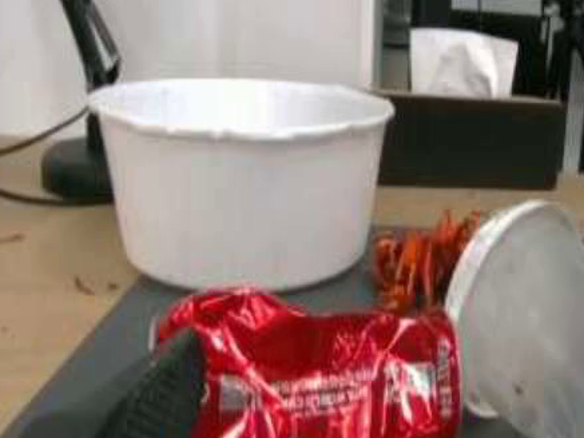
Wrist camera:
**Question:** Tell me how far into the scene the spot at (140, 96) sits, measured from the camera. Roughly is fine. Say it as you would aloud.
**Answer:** Five hundred seventy-two millimetres.

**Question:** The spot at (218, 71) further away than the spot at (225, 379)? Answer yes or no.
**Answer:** Yes.

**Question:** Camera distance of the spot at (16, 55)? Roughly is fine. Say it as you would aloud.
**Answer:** Eight hundred seventy-eight millimetres.

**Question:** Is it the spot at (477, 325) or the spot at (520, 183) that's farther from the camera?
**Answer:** The spot at (520, 183).

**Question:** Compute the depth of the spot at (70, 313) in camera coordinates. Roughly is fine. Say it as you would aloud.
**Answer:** Four hundred fifty-four millimetres.

